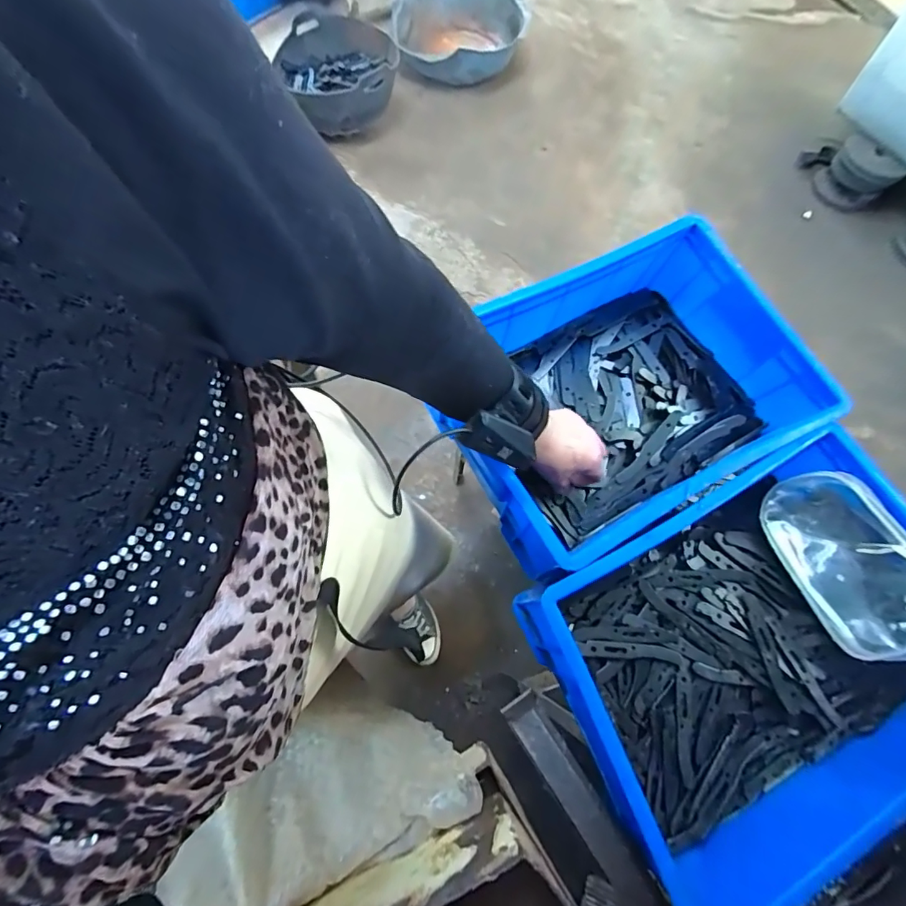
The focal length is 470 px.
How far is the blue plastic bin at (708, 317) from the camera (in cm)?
57.0
